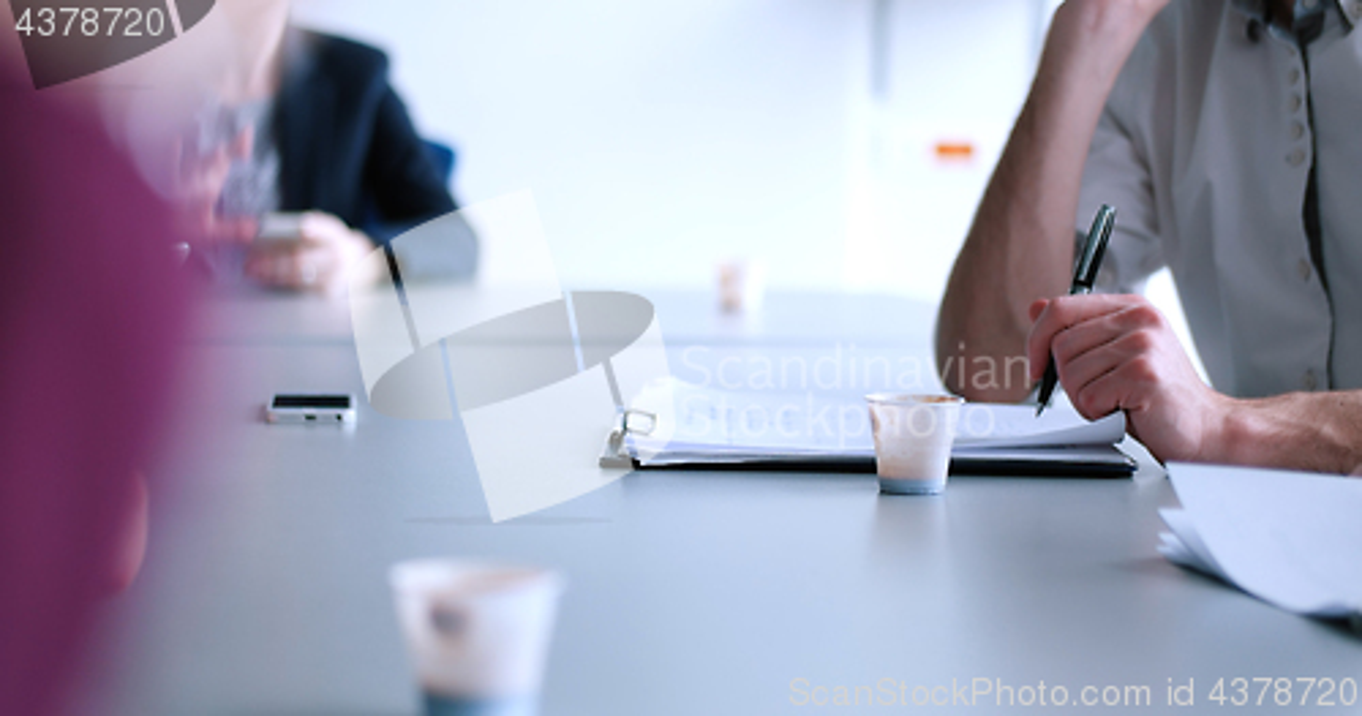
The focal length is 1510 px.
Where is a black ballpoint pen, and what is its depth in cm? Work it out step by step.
Pixel: (1082, 287)
Endpoints: (1036, 415), (1107, 205)
Apparent span = √((1107 - 1036)² + (415 - 205)²) = 222 px
True span ≈ 13.9 cm
Distance = focal length · true span / apparent span = 1510 · 13.9 / 222 = 94.5 cm
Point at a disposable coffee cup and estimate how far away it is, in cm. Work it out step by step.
Pixel: (913, 439)
Endpoints: (911, 494), (913, 396)
Apparent span = √((913 - 911)² + (494 - 396)²) = 98 px
True span ≈ 5.1 cm
Distance = focal length · true span / apparent span = 1510 · 5.1 / 98 = 78.6 cm
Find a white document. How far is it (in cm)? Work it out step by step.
Pixel: (832, 428)
Endpoints: (636, 434), (1120, 428)
Apparent span = √((1120 - 636)² + (434 - 428)²) = 484 px
True span ≈ 29.2 cm
Distance = focal length · true span / apparent span = 1510 · 29.2 / 484 = 91.1 cm
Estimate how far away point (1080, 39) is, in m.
1.152
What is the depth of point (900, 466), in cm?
78.7
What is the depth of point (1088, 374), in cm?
86.2
